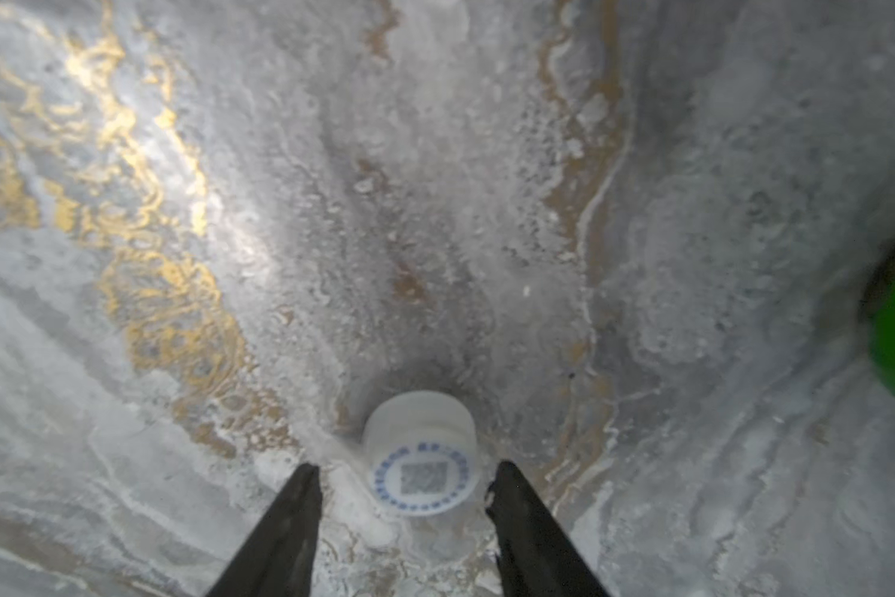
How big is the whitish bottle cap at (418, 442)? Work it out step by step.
Physical size ~ 3.0 cm
Edges: (409, 392), (431, 515)
Size in the image = sqrt((431 - 409)**2 + (515 - 392)**2) = 125 px
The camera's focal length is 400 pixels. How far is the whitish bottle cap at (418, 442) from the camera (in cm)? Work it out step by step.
Distance = focal length * physical size / size in the image = 400 * 3.0 / 125 = 9.6 cm
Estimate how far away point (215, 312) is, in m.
0.089
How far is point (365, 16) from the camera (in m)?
0.067
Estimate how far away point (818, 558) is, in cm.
15.7
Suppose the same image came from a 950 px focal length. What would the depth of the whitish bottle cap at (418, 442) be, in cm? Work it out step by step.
Distance = focal length * physical size / size in the image = 950 * 3.0 / 125 = 22.8 cm
